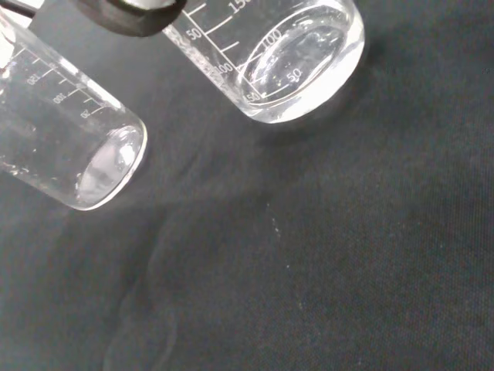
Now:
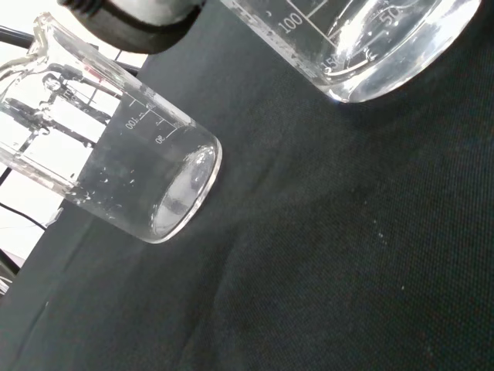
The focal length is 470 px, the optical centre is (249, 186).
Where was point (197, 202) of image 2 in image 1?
[125, 178]
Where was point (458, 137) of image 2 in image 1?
[330, 169]
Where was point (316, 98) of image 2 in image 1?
[233, 108]
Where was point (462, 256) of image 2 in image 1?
[324, 250]
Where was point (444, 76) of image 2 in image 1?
[326, 120]
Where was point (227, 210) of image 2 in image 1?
[155, 191]
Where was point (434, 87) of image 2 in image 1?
[319, 127]
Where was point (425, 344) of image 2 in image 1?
[298, 302]
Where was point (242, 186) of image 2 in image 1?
[169, 172]
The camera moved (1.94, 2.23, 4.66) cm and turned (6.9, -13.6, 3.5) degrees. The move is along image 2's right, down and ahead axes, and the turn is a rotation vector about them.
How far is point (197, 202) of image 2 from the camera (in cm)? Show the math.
In image 1: (125, 178)
Lens distortion: small
Without the rotation = (125, 178) rotated by (-6.9, 13.6, -3.5) degrees = (240, 238)
Parallax in x = 240 - 197 = 43 px
Pixels from centre = 240 - 249 = -9 px
Depth = (focal length * move right - pixels from centre * move ahead) / parallax = (470 * 1.94 - (-9) * 4.66) / 43 = (911.8 - (-41.94)) / 43 = 953.74 / 43 = 22.2 cm
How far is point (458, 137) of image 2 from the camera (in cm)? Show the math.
In image 1: (330, 169)
Lens distortion: small
Without the rotation = (330, 169) rotated by (-6.9, 13.6, -3.5) degrees = (453, 218)
Parallax in y = 218 - 137 = 81 px
Pixels from centre = 218 - 186 = 32 px
Depth = (focal length * move down - pixels from centre * move ahead) / parallax = (470 * 2.23 - 32 * 4.66) / 81 = (1048.1 - 149.12) / 81 = 898.98 / 81 = 11.1 cm
